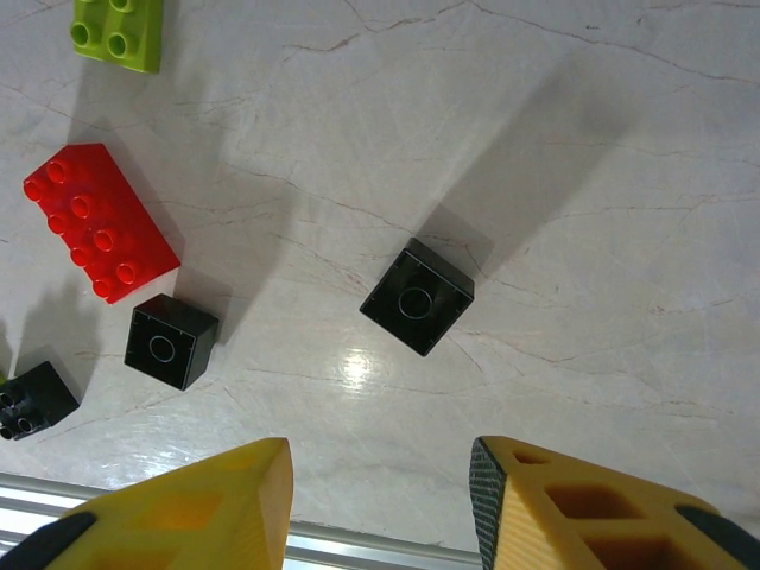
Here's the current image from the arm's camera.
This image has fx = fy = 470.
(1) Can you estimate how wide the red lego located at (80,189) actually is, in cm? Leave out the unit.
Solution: 3
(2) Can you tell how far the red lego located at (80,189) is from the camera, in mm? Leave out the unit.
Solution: 192
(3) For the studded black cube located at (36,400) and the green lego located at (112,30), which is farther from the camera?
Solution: studded black cube
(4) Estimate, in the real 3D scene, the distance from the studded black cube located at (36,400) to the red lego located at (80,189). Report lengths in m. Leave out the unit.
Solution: 0.13
